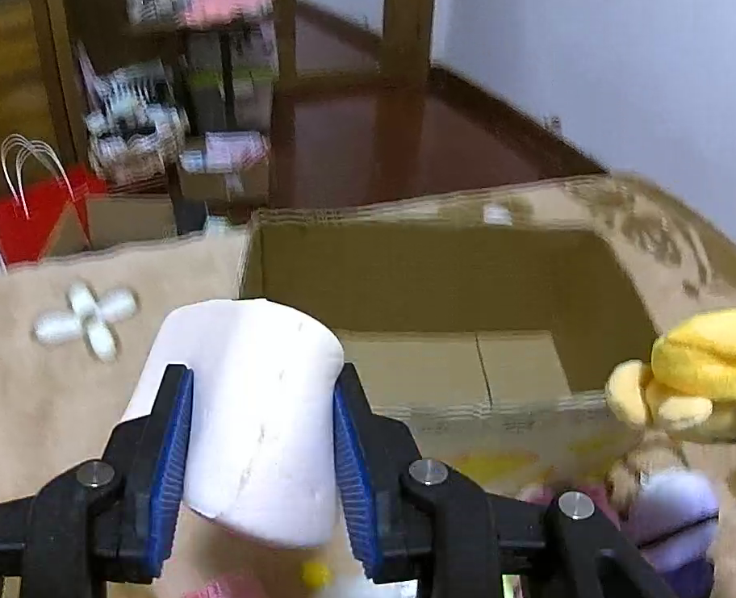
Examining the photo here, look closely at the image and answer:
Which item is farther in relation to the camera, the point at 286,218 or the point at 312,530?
the point at 286,218

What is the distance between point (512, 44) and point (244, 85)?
1035mm

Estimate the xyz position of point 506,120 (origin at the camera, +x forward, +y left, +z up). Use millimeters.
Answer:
(1838, -573, 680)

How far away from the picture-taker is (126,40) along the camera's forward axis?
1171 millimetres

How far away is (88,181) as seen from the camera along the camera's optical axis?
2.590 ft

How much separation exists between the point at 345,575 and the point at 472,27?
2.085m

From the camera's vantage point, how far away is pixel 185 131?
1225 millimetres

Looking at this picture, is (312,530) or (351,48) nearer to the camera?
(312,530)

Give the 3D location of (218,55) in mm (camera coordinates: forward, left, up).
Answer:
(1314, 426, 729)

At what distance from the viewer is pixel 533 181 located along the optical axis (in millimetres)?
1600

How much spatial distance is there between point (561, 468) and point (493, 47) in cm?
190.3

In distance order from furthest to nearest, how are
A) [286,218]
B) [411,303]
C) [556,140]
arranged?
[556,140] → [411,303] → [286,218]

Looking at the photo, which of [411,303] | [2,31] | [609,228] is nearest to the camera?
[411,303]

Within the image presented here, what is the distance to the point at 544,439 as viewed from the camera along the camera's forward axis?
0.772 feet

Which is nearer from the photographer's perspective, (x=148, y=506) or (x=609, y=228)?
(x=148, y=506)

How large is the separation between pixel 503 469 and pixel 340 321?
16.6cm

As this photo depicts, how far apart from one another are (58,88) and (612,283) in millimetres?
1242

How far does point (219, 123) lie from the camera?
4.498 ft

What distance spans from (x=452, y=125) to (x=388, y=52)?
1.519 ft

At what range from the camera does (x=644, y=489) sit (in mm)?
274

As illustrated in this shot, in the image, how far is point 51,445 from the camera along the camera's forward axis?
275 mm

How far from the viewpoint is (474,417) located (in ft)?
0.690

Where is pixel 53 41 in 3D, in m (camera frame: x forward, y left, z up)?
(0.892, 0.723, 0.612)
